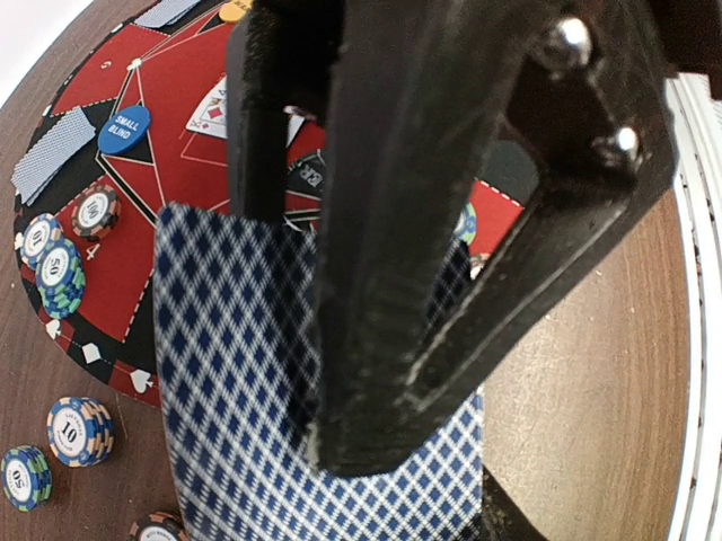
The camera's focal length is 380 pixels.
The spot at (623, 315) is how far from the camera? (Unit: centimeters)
I'd estimate 20.0 cm.
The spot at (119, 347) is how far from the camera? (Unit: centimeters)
I'd estimate 18.6 cm.
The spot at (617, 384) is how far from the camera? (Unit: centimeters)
I'd estimate 18.6 cm.
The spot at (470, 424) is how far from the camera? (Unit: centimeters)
I'd estimate 6.8 cm.
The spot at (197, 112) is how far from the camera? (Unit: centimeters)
I'd estimate 24.1 cm.
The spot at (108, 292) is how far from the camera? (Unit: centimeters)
I'd estimate 19.7 cm.
